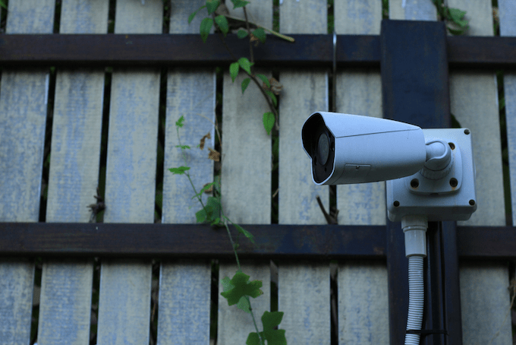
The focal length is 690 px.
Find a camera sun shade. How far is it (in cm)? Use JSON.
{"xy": [360, 148], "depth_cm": 87.0}
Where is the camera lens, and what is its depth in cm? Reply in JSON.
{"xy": [322, 149], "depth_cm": 91.7}
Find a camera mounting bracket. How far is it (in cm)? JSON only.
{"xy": [439, 189], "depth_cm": 93.8}
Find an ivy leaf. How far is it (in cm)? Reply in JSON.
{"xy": [242, 289], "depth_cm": 119.3}
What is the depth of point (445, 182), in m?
0.937
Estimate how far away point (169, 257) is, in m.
1.242
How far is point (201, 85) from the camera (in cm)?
134.5
